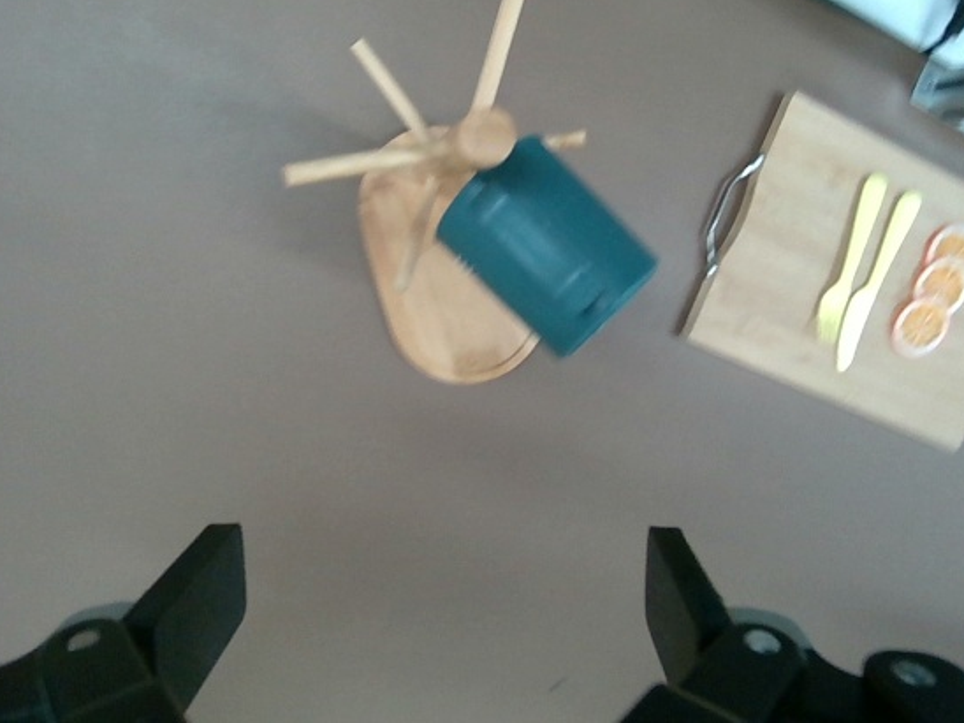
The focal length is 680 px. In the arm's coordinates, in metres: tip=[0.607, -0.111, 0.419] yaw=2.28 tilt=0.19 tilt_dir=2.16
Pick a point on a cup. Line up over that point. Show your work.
Cup: pixel (544, 247)
Going straight down, the gripper lands at: (382, 329)
Gap right in the image ≈ 0.068 m
Gap up in the image ≈ 0.072 m
Image right, in the arm's axes = (cos(yaw), sin(yaw)) = (cos(2.28), sin(2.28)) = (-0.651, 0.759)
Image up, in the arm's axes = (-sin(yaw), cos(yaw)) = (-0.759, -0.651)
Move = gap right × image right + gap up × image up = 0.068 × (-0.651, 0.759) + 0.072 × (-0.759, -0.651) = (-0.099, 0.005) m
Target = tip + move = (0.607, -0.111) + (-0.099, 0.005) = (0.508, -0.106) m
Distance to move = √((-0.099)² + 0.005²) = 0.099 m
Lined up already (within 0.02 m)? 0.099 ≥ 0.02, so no
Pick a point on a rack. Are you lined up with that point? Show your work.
Rack: pixel (431, 324)
Going straight down, the gripper lands at: (382, 329)
Gap right in the image ≈ 0.041 m
Gap up in the image ≈ 0.003 m
Image right, in the arm's axes = (cos(yaw), sin(yaw)) = (cos(2.28), sin(2.28)) = (-0.651, 0.759)
Image up, in the arm's axes = (-sin(yaw), cos(yaw)) = (-0.759, -0.651)
Move = gap right × image right + gap up × image up = 0.041 × (-0.651, 0.759) + 0.003 × (-0.759, -0.651) = (-0.029, 0.029) m
Target = tip + move = (0.607, -0.111) + (-0.029, 0.029) = (0.578, -0.082) m
Distance to move = √((-0.029)² + 0.029²) = 0.041 m
Lined up (within 0.02 m)? 0.041 ≥ 0.02, so no
